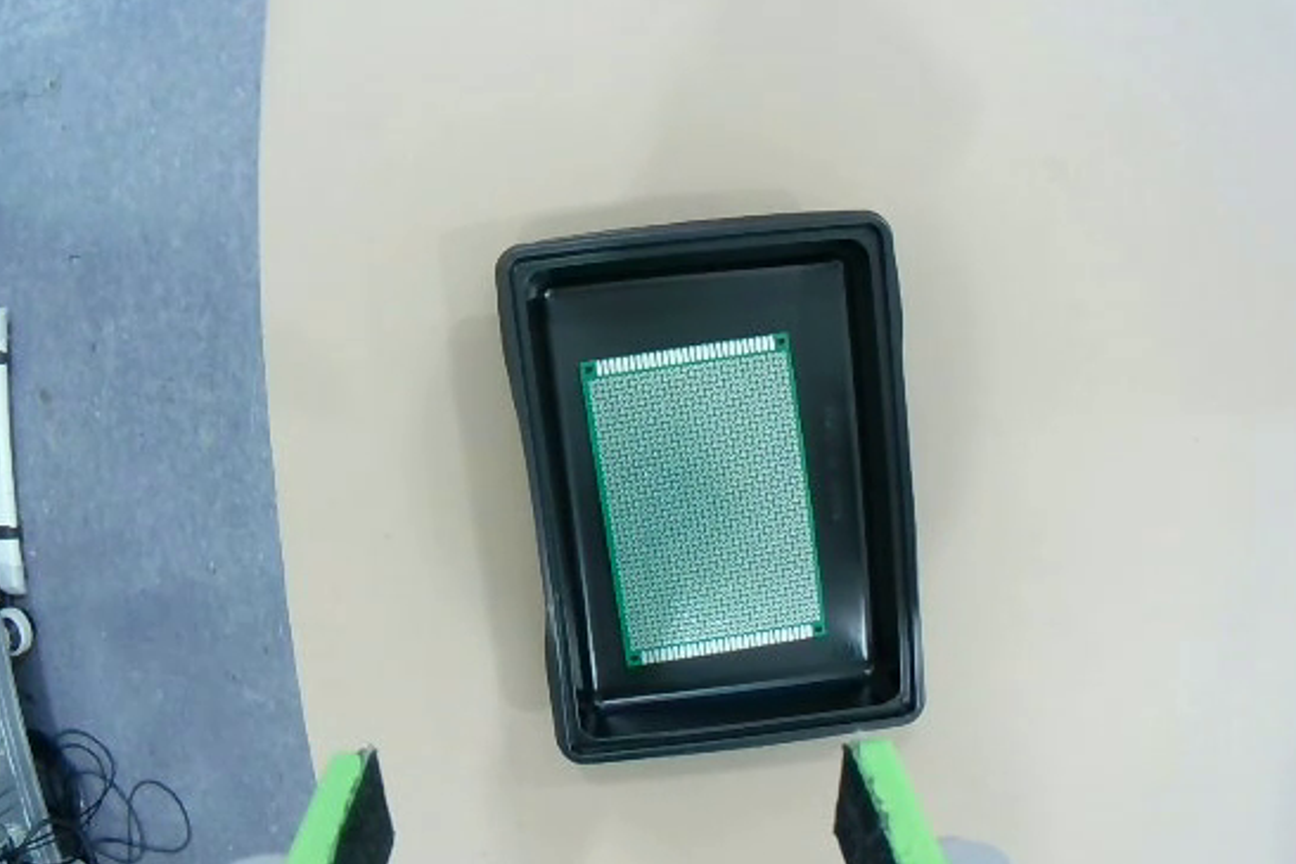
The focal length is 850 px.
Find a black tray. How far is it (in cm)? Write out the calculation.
Pixel: (804, 275)
Endpoints: (689, 223), (752, 744)
Size in the image = √((752 - 689)² + (744 - 223)²) = 525 px
Physical size ≈ 19.2 cm
Depth = focal length · physical size / size in the image = 850 · 19.2 / 525 = 31.1 cm
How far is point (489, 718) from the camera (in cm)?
33.9
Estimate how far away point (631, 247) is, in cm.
28.4
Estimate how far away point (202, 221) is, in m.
1.143
